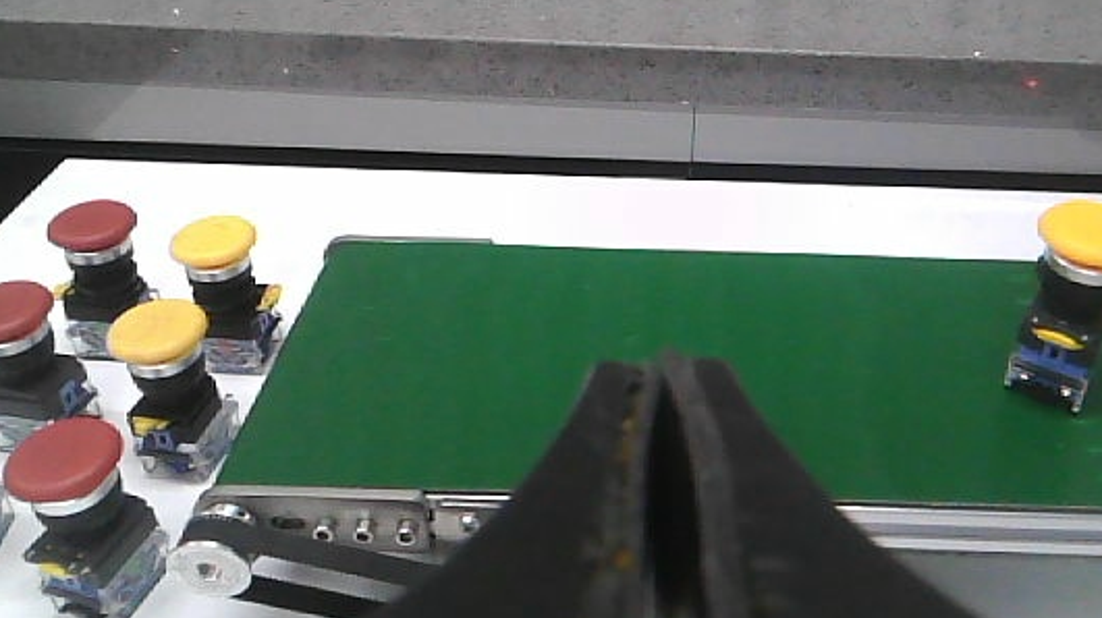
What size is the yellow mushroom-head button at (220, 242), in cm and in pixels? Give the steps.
Real size ≈ 3.6 cm
Edge pixels: (173, 242), (254, 242)
Size in the image = 254 − 173 = 81 px
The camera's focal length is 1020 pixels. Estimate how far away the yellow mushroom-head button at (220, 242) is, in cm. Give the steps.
Distance = focal length × real size / size in the image = 1020 × 3.6 / 81 = 45.3 cm
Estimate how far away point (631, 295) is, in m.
0.456
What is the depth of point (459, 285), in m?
0.460
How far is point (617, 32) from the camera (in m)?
0.635
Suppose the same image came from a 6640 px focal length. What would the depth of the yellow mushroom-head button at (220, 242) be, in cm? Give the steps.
Distance = focal length × real size / size in the image = 6640 × 3.6 / 81 = 295.1 cm
